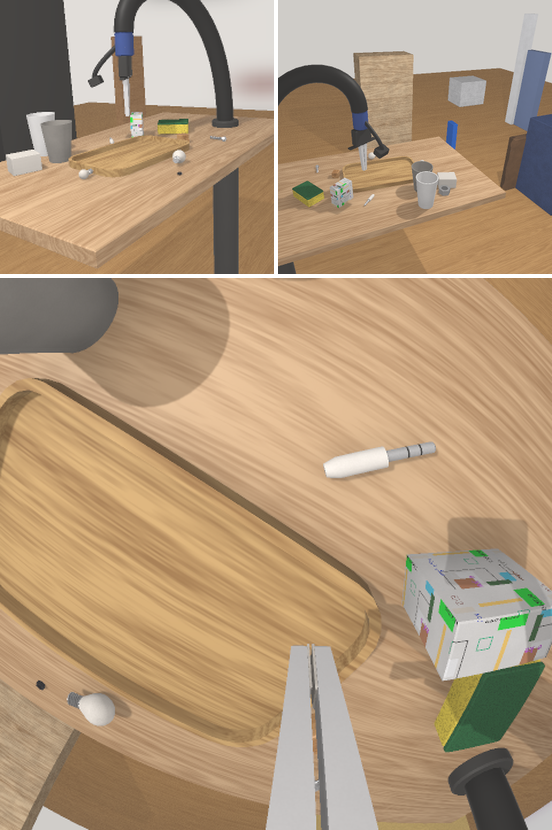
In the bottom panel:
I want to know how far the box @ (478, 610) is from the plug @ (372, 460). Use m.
Estimated: 0.091 m.
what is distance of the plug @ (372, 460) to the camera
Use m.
Somewhere near 0.157 m.
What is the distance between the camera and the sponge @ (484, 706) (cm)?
The camera is 19.5 cm from the sponge @ (484, 706).
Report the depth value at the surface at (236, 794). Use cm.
Somewhere near 32.1 cm.
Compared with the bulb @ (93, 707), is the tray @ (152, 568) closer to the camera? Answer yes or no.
Yes.
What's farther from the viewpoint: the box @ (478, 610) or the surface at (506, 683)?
The surface at (506, 683) is the farther one.
